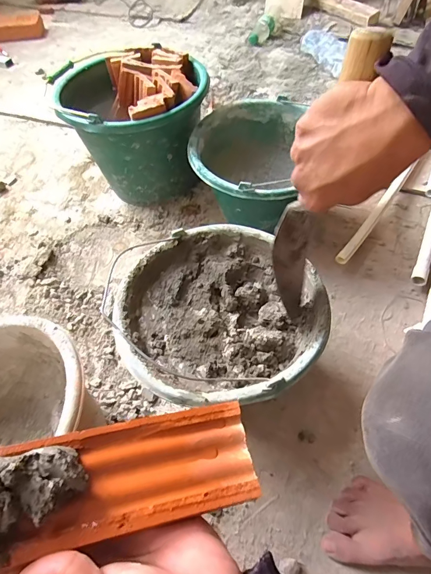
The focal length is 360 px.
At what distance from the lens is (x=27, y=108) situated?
1.092m

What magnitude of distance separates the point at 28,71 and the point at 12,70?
0.067m

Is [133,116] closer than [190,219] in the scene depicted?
Yes

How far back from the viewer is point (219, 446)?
246mm

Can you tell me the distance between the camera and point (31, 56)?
131.4 cm

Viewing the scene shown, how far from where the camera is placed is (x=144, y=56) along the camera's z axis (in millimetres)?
749

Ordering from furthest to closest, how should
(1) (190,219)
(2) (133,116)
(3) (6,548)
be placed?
(1) (190,219) > (2) (133,116) > (3) (6,548)

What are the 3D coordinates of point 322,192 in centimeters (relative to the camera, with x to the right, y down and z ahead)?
(8.8, -7.8, 29.2)

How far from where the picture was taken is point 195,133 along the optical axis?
68.6cm

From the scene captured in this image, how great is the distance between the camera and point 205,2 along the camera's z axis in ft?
5.032

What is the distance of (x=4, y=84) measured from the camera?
1.194 metres

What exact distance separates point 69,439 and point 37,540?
5.3 cm

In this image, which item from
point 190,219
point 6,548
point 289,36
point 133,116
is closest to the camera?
point 6,548

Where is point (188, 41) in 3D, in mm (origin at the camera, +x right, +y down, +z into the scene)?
(-100, -922, 1337)

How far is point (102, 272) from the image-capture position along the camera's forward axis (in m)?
0.730

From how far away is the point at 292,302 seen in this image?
43.9 centimetres

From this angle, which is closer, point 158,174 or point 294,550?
point 294,550

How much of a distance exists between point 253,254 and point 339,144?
0.941 ft

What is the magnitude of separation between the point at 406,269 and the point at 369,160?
50.5 centimetres

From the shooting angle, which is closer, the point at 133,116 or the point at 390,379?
the point at 390,379

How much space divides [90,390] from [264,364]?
0.301 meters

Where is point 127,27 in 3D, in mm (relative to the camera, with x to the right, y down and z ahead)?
(-359, -1055, 1446)

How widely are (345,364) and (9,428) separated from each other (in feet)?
1.733
